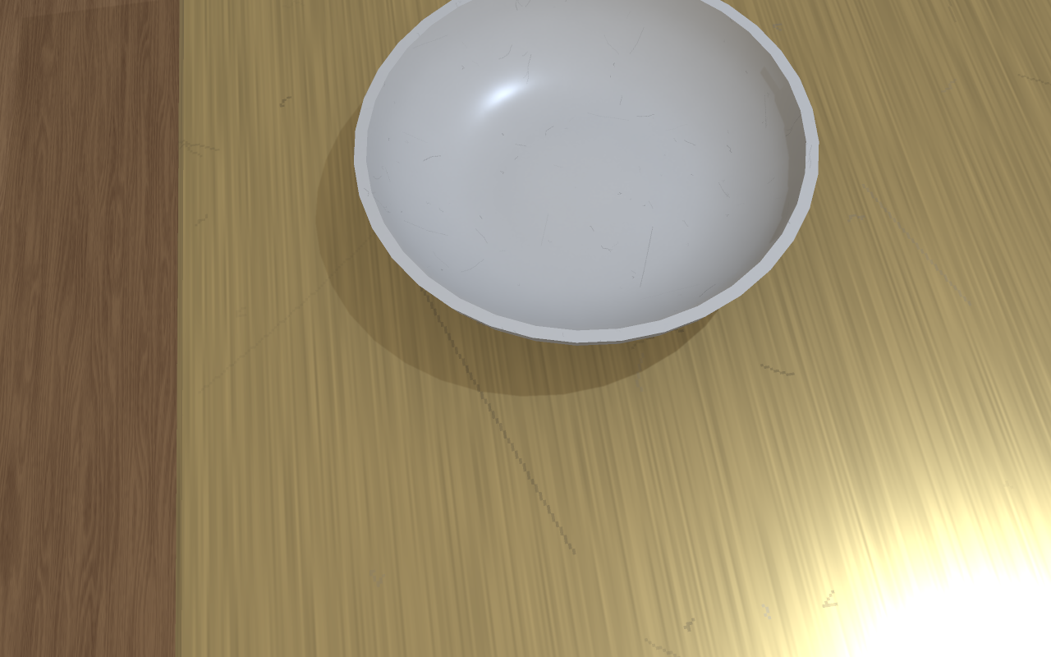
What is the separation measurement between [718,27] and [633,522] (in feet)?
0.425

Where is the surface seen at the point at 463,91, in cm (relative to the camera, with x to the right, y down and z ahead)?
(-1.7, -6.3, 28.9)

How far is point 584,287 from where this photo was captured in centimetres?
26.8

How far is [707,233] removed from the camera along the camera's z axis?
0.891 ft

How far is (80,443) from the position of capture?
3.127 feet

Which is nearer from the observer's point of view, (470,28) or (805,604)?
(805,604)

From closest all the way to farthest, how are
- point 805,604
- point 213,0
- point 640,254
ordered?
point 805,604, point 640,254, point 213,0

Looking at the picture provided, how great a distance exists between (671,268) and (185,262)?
0.407 ft

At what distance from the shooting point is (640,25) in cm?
29.1

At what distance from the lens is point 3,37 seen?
1.175 meters

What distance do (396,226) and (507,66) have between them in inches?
2.48

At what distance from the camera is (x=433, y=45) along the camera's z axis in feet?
0.925

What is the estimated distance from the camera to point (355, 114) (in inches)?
11.81

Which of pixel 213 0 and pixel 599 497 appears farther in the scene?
pixel 213 0

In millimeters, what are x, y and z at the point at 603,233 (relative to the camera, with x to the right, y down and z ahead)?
(20, -24, 275)

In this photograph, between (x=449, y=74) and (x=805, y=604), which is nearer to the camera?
(x=805, y=604)

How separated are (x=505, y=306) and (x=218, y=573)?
0.089 meters

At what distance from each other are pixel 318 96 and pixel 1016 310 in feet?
0.630

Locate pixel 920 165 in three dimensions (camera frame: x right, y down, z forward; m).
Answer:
(0.104, -0.043, 0.286)

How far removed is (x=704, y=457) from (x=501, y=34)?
0.411 ft

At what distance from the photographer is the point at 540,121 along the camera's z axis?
292 mm

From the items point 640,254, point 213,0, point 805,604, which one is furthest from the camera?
point 213,0

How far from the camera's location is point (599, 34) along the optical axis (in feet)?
0.962
